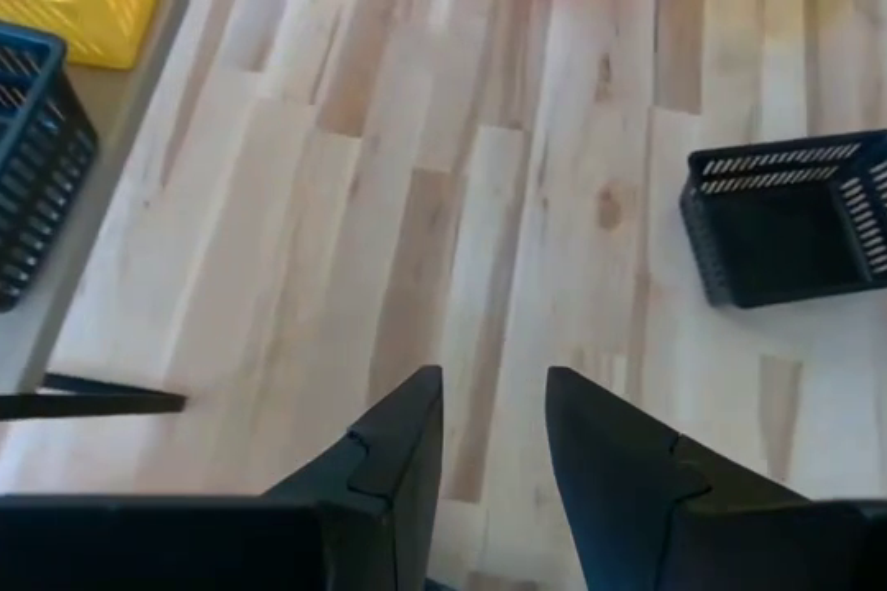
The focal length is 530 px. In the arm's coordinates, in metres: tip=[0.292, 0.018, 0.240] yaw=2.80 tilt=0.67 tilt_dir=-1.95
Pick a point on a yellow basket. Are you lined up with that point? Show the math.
Yellow basket: pixel (102, 25)
Spot straight below the gripper: (460, 449)
Gap right in the picture: about -0.161 m
Gap up in the picture: about 0.168 m
Picture right, in the arm's axes = (cos(yaw), sin(yaw)) = (cos(2.80), sin(2.80)) = (-0.942, 0.335)
Picture up, in the arm's axes = (-sin(yaw), cos(yaw)) = (-0.335, -0.942)
Move = gap right * picture right + gap up * picture up = -0.161 * (-0.942, 0.335) + 0.168 * (-0.335, -0.942) = (0.095, -0.212) m
New position = tip + move = (0.292, 0.018) + (0.095, -0.212) = (0.387, -0.194) m
Length of the move = sqrt(0.095^2 + (-0.212)^2) = 0.232 m
Lined up (within 0.02 m)? 0.232 >= 0.02, so no
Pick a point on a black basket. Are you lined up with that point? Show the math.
Black basket: pixel (810, 227)
Spot straight below the gripper: (460, 449)
Gap right in the picture: about 0.272 m
Gap up in the picture: about 0.166 m
Picture right, in the arm's axes = (cos(yaw), sin(yaw)) = (cos(2.80), sin(2.80)) = (-0.942, 0.335)
Picture up, in the arm's axes = (-sin(yaw), cos(yaw)) = (-0.335, -0.942)
Move = gap right * picture right + gap up * picture up = 0.272 * (-0.942, 0.335) + 0.166 * (-0.335, -0.942) = (-0.312, -0.065) m
New position = tip + move = (0.292, 0.018) + (-0.312, -0.065) = (-0.020, -0.047) m
Length of the move = sqrt((-0.312)^2 + (-0.065)^2) = 0.319 m
Lined up (within 0.02 m)? 0.319 >= 0.02, so no
